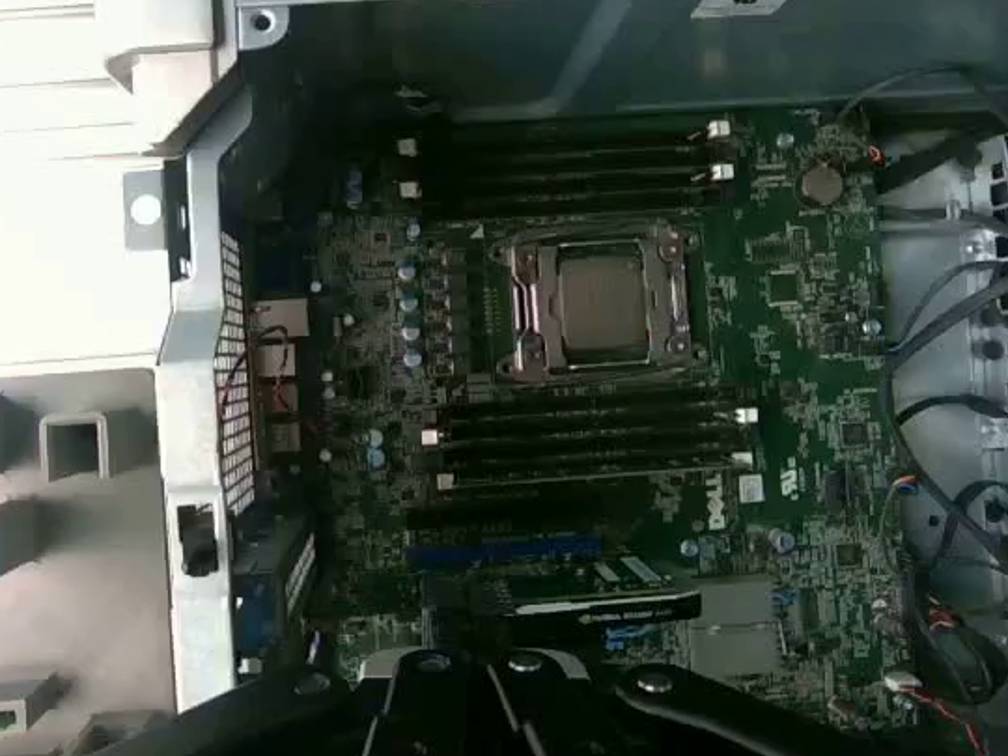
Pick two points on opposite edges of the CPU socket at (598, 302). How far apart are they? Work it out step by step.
True size ≈ 8.4 cm
Edge pixels: (514, 307), (687, 297)
Apparent size = √((687 - 514)² + (307 - 297)²) = 173 px
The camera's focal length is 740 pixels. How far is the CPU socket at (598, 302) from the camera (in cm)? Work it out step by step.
Depth = focal length × true size / apparent size = 740 × 8.4 / 173 = 35.9 cm
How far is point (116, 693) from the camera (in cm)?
36.0
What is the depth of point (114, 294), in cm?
37.2
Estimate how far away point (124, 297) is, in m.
0.372
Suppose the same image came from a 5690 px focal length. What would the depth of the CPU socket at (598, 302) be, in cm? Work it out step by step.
Depth = focal length × true size / apparent size = 5690 × 8.4 / 173 = 276.3 cm
